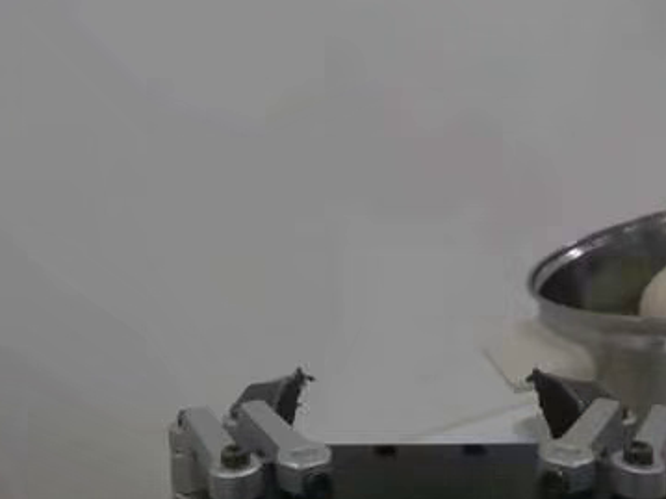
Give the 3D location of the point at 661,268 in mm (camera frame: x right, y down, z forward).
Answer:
(257, 14, 456)

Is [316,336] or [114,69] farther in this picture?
[316,336]

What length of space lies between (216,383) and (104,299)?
14.9 cm

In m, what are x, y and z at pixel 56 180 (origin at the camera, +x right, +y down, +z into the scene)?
(-0.282, -0.071, 0.650)

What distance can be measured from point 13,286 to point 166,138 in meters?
0.22

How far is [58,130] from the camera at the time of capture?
642mm

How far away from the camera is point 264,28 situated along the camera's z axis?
2.081ft

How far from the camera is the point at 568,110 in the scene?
0.66 metres

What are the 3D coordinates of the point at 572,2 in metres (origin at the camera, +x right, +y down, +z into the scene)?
(0.263, -0.271, 0.644)

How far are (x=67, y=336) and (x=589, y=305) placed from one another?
531 millimetres

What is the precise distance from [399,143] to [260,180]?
0.15m

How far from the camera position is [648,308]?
0.41 metres

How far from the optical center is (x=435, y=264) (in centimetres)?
68.3

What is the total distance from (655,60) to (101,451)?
0.76 metres

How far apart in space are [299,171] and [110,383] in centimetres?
30.9

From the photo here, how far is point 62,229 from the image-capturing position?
0.66 metres

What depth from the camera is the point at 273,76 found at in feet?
2.11

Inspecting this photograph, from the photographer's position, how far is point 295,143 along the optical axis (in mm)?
654

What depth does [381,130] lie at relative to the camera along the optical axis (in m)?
0.66
